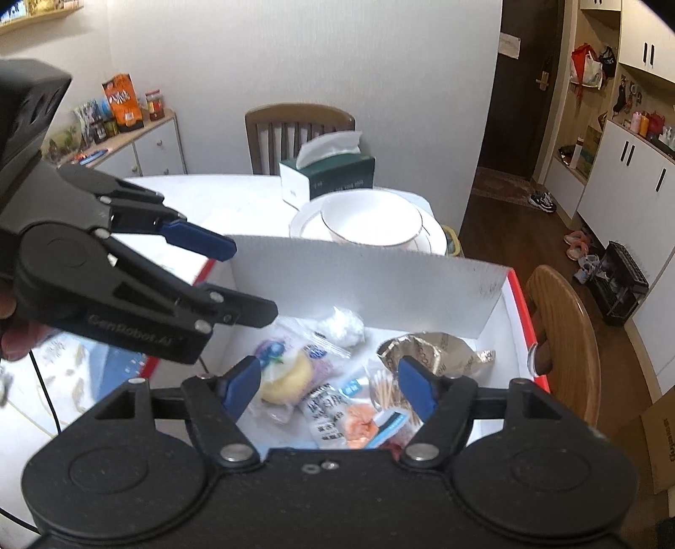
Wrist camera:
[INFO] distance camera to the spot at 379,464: 5.3 centimetres
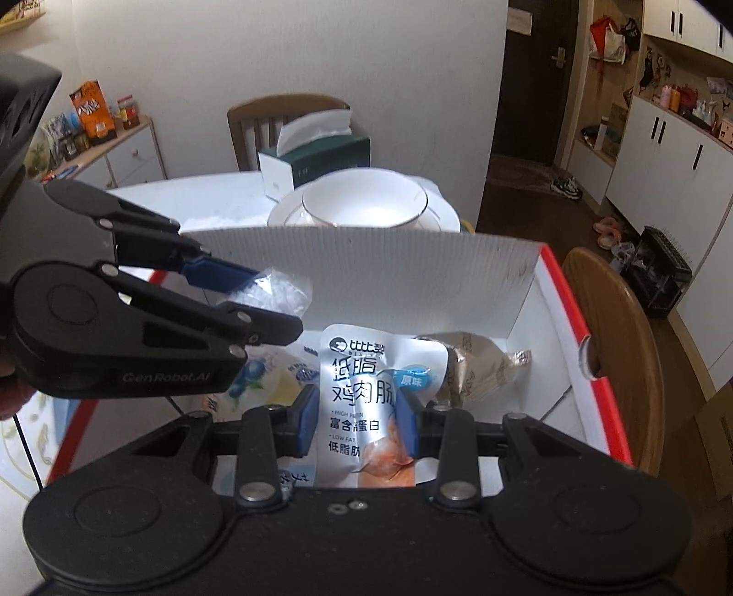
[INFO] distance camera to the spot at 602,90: 170.2 centimetres
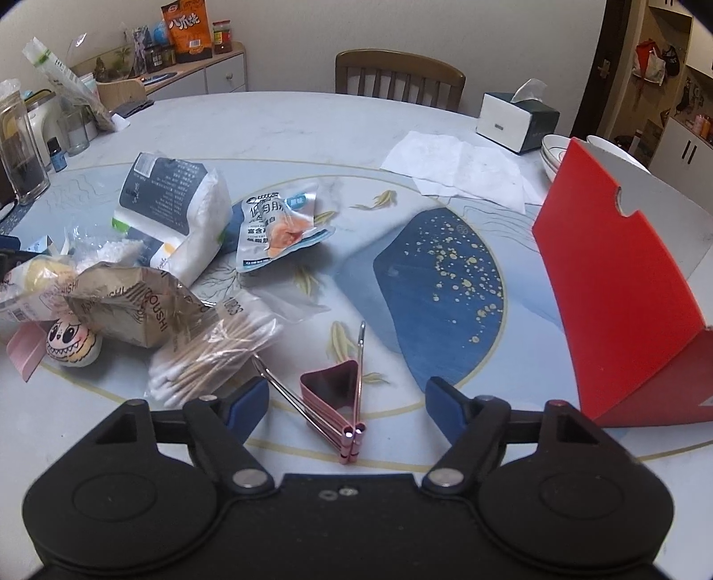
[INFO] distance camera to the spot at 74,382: 16.2 centimetres
